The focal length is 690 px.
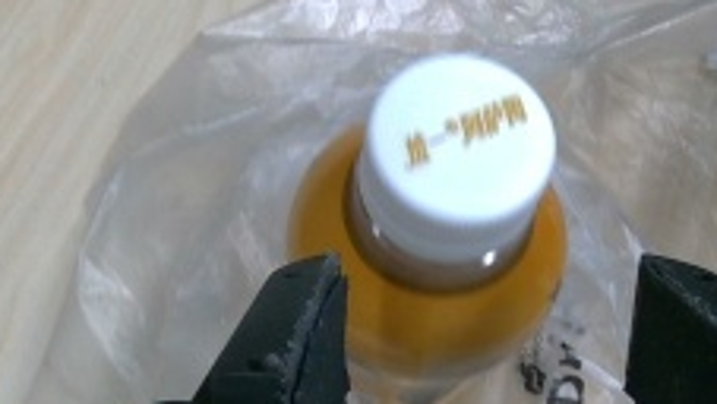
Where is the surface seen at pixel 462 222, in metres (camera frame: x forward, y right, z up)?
(0.102, 0.016, -0.003)

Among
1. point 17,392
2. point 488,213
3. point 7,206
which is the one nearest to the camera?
point 488,213

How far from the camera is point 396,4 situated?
0.28m

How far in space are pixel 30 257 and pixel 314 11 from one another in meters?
0.14

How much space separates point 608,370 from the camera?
0.777 feet

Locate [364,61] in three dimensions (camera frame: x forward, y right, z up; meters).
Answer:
(0.261, 0.003, 0.052)

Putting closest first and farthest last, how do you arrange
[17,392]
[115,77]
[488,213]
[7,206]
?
[488,213] → [17,392] → [7,206] → [115,77]

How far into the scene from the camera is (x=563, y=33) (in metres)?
0.30

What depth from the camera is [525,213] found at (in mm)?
106

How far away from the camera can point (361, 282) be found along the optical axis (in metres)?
0.13

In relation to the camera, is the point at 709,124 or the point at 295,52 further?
the point at 709,124

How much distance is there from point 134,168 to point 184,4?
0.396ft

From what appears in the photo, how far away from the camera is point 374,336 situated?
0.427ft

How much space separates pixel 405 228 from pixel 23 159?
0.23m

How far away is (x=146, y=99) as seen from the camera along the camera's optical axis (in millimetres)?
263

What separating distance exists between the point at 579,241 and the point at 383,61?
0.10 meters

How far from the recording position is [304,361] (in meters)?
0.08

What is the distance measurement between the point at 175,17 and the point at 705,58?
0.786 ft

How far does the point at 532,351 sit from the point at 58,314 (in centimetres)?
17.4

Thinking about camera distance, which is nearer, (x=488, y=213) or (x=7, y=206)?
(x=488, y=213)

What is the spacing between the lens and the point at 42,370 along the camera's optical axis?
0.822 feet

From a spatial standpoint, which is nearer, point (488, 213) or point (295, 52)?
point (488, 213)

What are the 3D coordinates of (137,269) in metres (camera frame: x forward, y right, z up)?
(0.225, -0.070, -0.022)
